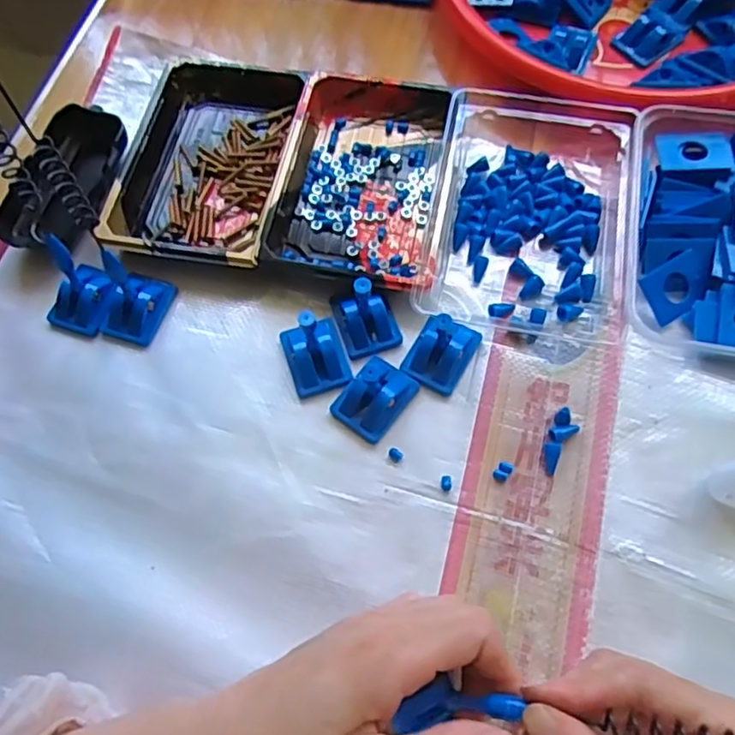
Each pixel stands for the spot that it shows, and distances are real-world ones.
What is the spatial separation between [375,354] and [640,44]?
12.07 inches

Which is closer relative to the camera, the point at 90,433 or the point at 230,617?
the point at 230,617

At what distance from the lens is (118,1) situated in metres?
0.55

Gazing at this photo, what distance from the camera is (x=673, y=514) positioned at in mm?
345

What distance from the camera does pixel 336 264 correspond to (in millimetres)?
415

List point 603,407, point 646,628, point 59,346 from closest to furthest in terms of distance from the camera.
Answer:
point 646,628 → point 603,407 → point 59,346

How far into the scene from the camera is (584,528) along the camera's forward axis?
1.119ft

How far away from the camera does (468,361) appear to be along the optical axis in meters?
0.39

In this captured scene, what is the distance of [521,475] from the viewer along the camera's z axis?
35.5 cm

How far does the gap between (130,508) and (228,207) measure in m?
0.21

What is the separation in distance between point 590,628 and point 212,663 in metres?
0.19

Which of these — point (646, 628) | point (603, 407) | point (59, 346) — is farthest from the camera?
point (59, 346)

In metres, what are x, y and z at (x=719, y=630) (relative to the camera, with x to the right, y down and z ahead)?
(0.171, 0.128, 0.319)

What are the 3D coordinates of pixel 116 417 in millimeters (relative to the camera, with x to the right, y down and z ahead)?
(-147, 29, 383)

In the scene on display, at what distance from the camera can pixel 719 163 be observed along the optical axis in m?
0.40

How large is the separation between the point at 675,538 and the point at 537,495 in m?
0.07

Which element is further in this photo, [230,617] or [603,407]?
[603,407]

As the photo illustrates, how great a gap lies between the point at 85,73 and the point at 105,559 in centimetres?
39.8

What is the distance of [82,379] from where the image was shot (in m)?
0.40

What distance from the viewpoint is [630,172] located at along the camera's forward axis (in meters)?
0.40

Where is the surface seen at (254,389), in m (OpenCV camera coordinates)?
(-0.067, 0.013, 0.387)

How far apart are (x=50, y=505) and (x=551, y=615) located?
27.4 centimetres
